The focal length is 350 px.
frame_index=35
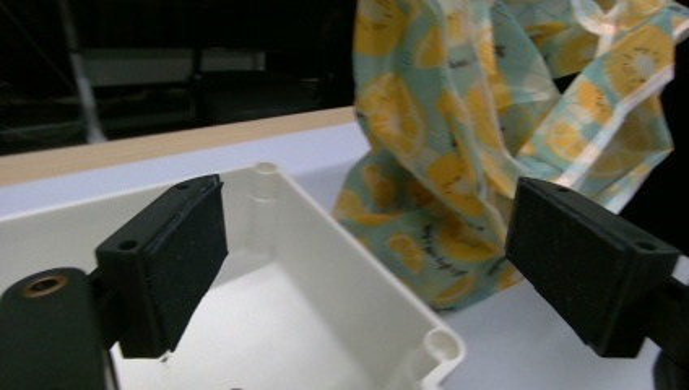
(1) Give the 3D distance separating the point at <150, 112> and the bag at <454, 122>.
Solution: 1953 mm
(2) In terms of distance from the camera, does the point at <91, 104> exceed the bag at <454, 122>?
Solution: Yes
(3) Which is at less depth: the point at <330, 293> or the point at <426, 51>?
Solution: The point at <426, 51>
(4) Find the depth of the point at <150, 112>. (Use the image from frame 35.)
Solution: 1781 mm
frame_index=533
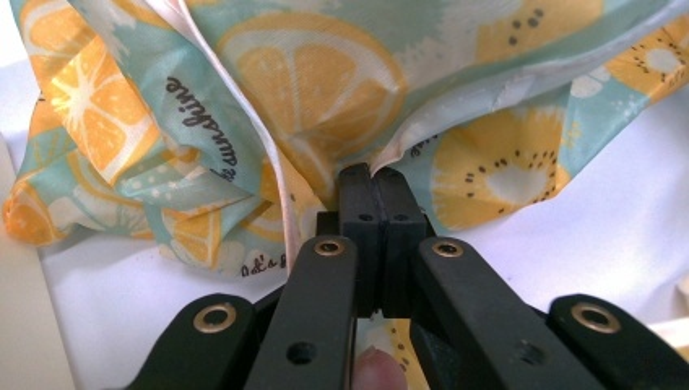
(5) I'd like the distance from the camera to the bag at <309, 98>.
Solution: 89 mm
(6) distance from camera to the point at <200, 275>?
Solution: 118 mm
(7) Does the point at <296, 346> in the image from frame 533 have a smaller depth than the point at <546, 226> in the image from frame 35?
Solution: Yes
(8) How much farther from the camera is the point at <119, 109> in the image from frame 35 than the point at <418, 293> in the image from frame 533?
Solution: 1675 mm
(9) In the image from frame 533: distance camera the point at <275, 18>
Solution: 70 mm
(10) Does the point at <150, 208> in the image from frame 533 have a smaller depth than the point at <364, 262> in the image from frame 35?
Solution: Yes
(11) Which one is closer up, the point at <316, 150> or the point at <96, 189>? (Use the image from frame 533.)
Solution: The point at <316, 150>
